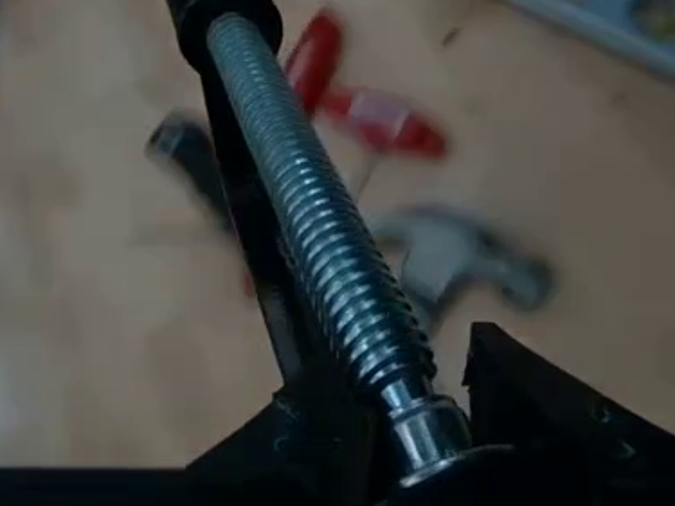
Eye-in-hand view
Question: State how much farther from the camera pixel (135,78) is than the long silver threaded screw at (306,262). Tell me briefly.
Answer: Depth-wise, pixel (135,78) exceeds the long silver threaded screw at (306,262) by 32.9 centimetres.

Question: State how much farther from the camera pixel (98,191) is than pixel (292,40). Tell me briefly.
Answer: Depth-wise, pixel (98,191) exceeds pixel (292,40) by 6.7 centimetres.

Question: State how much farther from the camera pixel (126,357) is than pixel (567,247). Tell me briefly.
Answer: Depth-wise, pixel (126,357) exceeds pixel (567,247) by 12.6 centimetres.

